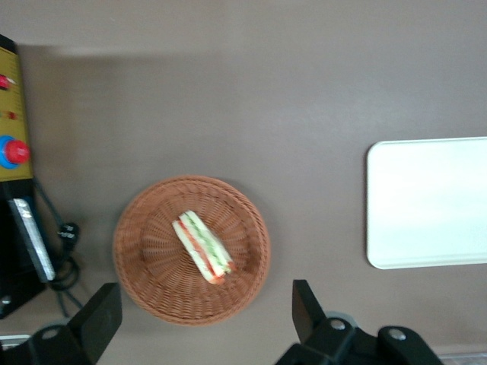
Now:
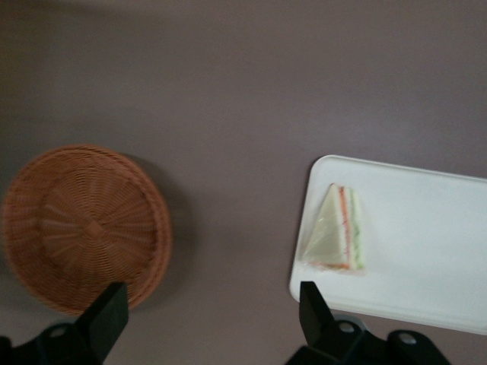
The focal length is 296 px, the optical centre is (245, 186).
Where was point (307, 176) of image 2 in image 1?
[365, 163]
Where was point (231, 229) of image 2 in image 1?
[310, 220]
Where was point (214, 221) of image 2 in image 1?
[294, 217]
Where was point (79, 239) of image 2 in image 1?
[181, 260]
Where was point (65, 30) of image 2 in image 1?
[134, 80]
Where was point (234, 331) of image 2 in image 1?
[328, 306]
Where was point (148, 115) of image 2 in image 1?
[222, 139]
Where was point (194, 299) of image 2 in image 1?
[289, 288]
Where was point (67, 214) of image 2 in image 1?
[166, 239]
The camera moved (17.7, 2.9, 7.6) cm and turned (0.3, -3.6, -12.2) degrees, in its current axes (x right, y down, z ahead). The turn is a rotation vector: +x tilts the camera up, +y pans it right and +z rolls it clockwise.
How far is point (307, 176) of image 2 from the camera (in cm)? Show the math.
In image 1: (365, 163)
Lens distortion: small
Corrected for the turn = (365, 163) rotated by (-0.3, 3.6, 12.2) degrees = (389, 193)
Disparity in x = 389 - 307 = 82 px
Pixels from centre = 389 - 245 = 144 px
Depth = (focal length * move right - pixels from centre * move ahead) / disparity = (296 * 17.7 - 144 * 7.6) / 82 = (5239.2 - 1094.4) / 82 = 4144.8 / 82 = 50.5 cm
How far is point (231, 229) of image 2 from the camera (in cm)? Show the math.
In image 1: (310, 220)
Lens distortion: small
Corrected for the turn = (310, 220) rotated by (-0.3, 3.6, 12.2) degrees = (321, 237)
Disparity in x = 321 - 231 = 90 px
Pixels from centre = 321 - 245 = 76 px
Depth = (focal length * move right - pixels from centre * move ahead) / disparity = (296 * 17.7 - 76 * 7.6) / 90 = (5239.2 - 577.6) / 90 = 4661.6 / 90 = 51.8 cm
